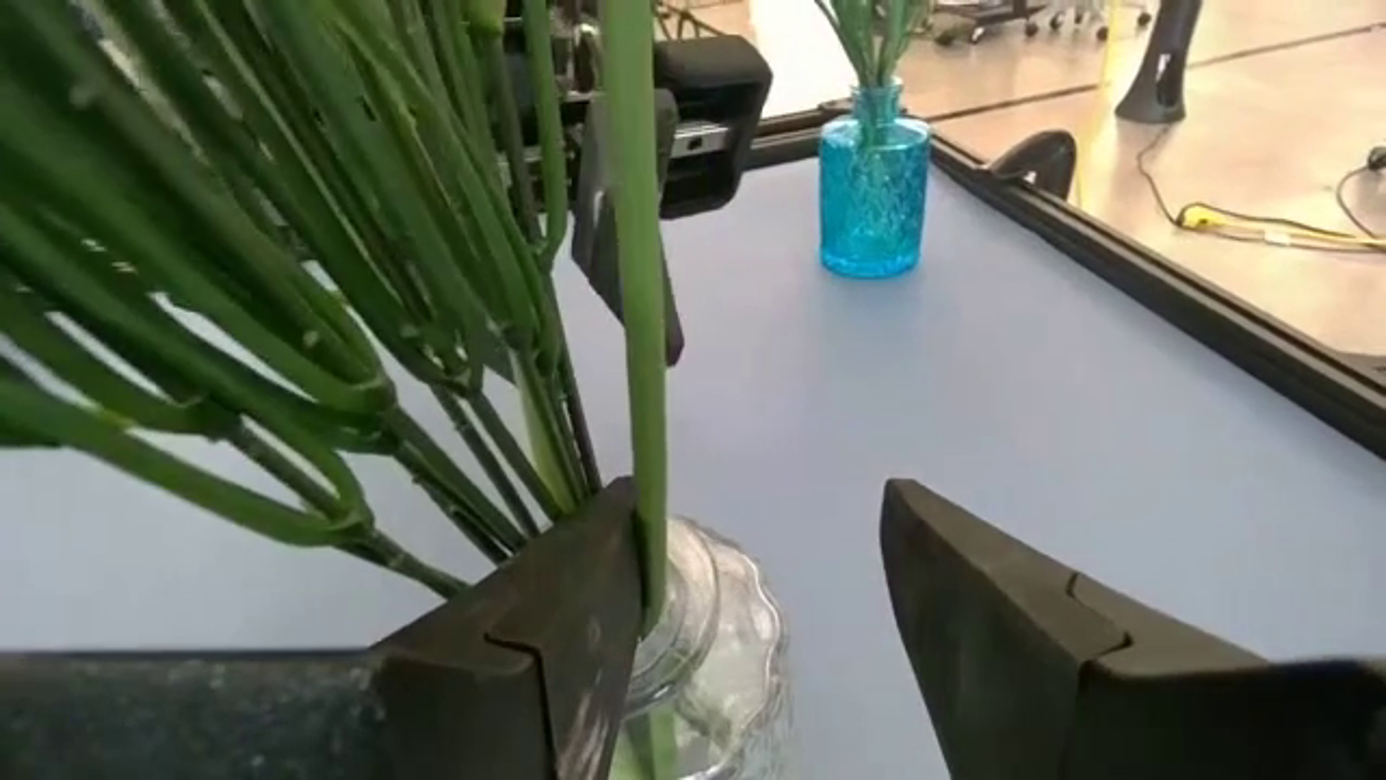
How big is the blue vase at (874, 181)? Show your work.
Real span ≈ 10.7 cm
Opposite edges: (874, 87), (874, 276)
Span in the image = 276 - 87 = 189 px
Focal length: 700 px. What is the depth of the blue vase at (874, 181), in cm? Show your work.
Depth = focal length · real span / span in the image = 700 · 10.7 / 189 = 39.6 cm
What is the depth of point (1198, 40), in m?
3.267
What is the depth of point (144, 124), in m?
0.062
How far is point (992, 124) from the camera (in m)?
3.017
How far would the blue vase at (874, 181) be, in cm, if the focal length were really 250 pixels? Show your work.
Depth = focal length · real span / span in the image = 250 · 10.7 / 189 = 14.2 cm
